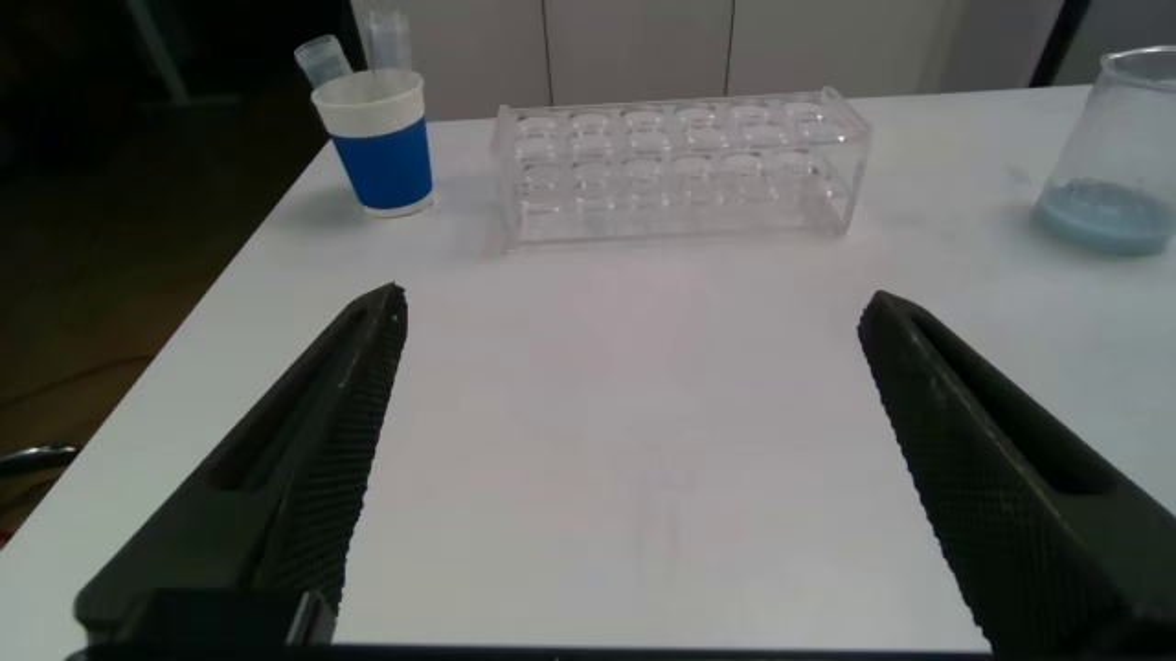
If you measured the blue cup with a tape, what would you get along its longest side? 4.2 in
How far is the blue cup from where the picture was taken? 15.7 in
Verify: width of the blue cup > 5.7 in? no
